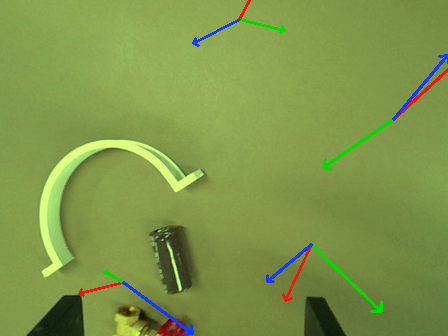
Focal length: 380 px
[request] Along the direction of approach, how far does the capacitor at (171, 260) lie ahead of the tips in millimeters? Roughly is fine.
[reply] 198
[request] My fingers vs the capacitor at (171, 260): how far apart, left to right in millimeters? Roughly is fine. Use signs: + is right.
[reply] -35
